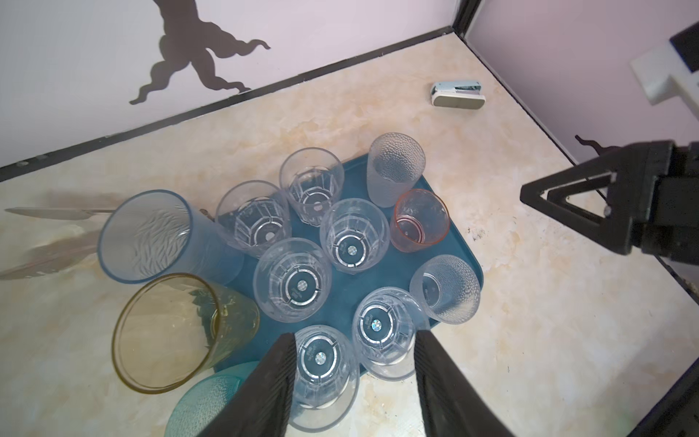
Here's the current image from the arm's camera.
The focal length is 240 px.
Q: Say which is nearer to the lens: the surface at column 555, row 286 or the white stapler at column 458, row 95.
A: The surface at column 555, row 286.
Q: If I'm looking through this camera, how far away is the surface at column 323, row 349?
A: 319 millimeters.
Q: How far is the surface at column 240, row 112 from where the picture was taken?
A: 452 millimeters.
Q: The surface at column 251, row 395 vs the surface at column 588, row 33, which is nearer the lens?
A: The surface at column 251, row 395.
